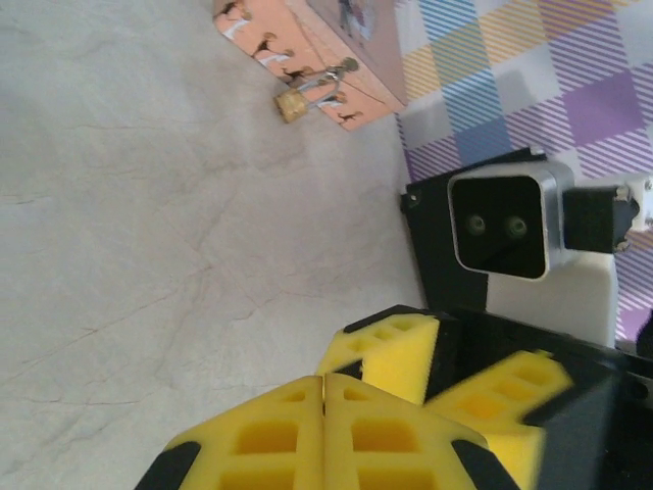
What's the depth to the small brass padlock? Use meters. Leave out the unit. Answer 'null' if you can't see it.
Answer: 0.418
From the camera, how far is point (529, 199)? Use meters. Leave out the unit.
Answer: 0.144
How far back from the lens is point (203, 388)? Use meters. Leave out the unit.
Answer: 0.281
